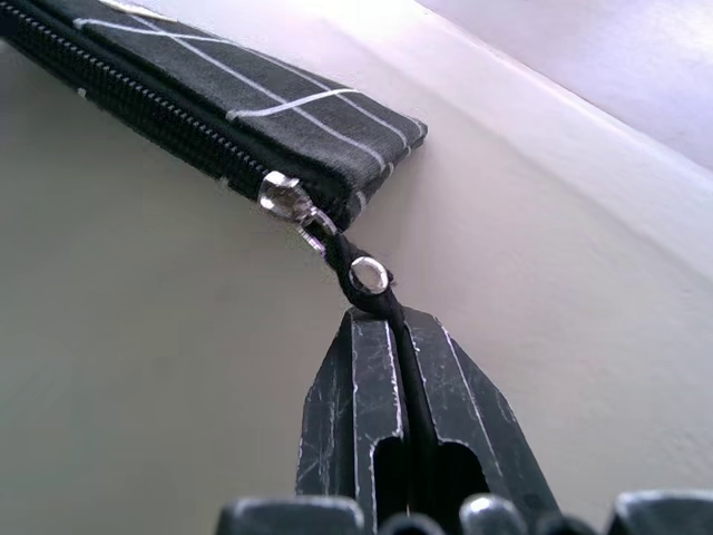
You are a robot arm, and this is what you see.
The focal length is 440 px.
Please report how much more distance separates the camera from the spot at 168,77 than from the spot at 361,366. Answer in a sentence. Along the depth axis, the spot at 168,77 lies beyond the spot at 361,366 by 2.9 cm.
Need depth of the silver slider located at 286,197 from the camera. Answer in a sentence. Looking through the camera, the silver slider located at 286,197 is about 8.6 cm away.
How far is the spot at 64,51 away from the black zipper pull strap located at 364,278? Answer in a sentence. The straight-line distance between the spot at 64,51 and the black zipper pull strap located at 364,278 is 8.5 cm.
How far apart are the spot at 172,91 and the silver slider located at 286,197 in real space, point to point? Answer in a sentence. Between the spot at 172,91 and the silver slider located at 286,197, the distance is 3.7 cm.
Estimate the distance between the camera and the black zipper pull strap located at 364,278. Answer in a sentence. From where the picture was taken, the black zipper pull strap located at 364,278 is about 8.3 cm away.
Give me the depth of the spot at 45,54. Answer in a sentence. The spot at 45,54 sits 9.9 cm from the camera.
